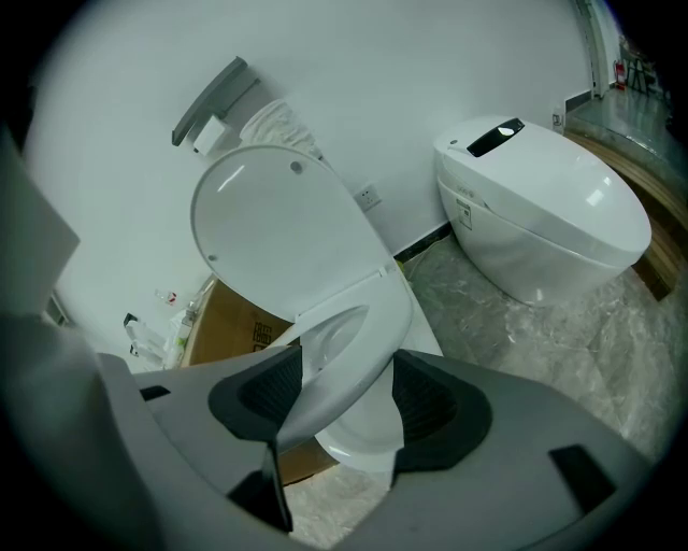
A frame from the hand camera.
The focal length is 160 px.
1. Let me know how far beyond the spot at pixel x=450, y=137 the spot at pixel x=470, y=258 sits along the viewing direction.
about 26.9 cm
2. Need depth of the spot at pixel x=316, y=304 from the camera.
about 44.6 cm
3. For this image, is the camera closer to the spot at pixel x=380, y=185 or not, when compared with the spot at pixel x=280, y=214? Reply YES or NO.
NO
4. what is distance of the spot at pixel x=417, y=127 to the camera
about 43.5 cm
